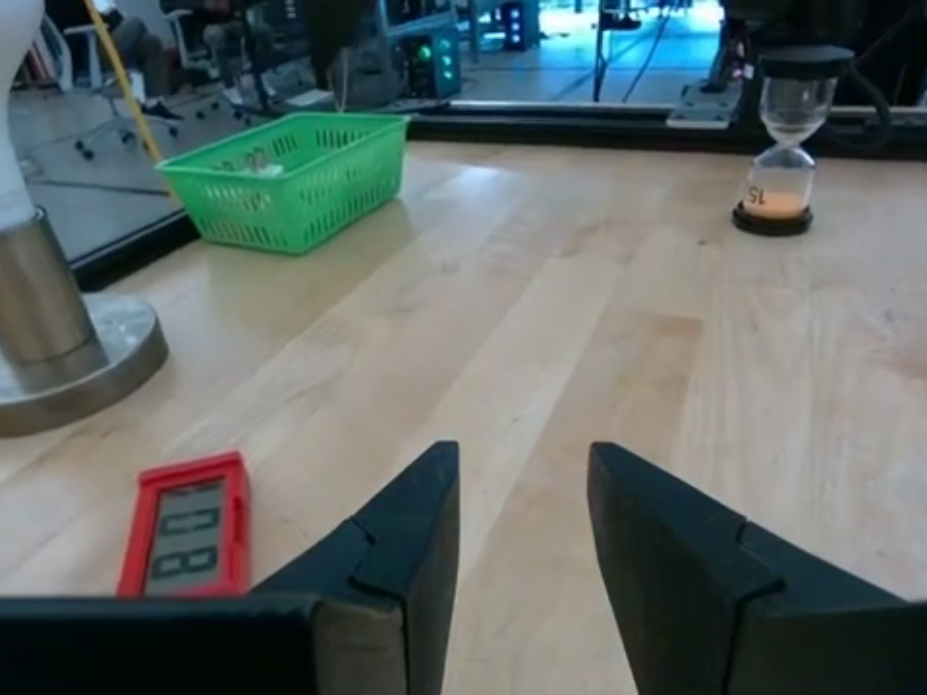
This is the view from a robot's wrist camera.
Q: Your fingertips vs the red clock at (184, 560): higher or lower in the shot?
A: higher
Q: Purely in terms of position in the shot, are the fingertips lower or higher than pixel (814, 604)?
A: higher
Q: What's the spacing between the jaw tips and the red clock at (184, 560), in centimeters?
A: 12.8
